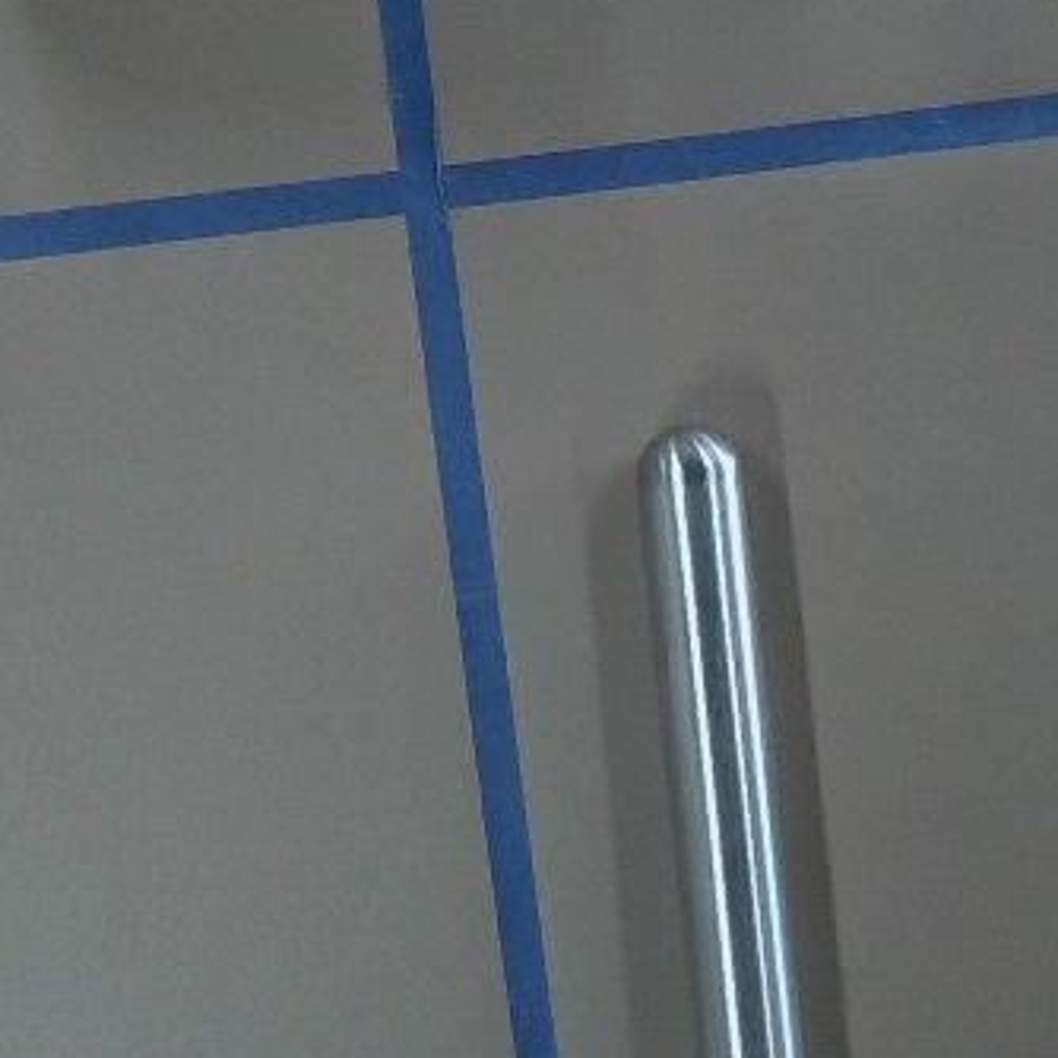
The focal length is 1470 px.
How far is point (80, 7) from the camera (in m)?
0.322
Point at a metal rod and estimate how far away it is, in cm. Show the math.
Location: (704, 590)
Edges: (679, 818), (774, 808)
Span in the image = √((774 − 679)² + (818 − 808)²) = 96 px
Real span ≈ 2.2 cm
Depth = focal length × real span / span in the image = 1470 × 2.2 / 96 = 33.7 cm
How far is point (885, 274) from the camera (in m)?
0.337
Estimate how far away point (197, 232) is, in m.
0.327
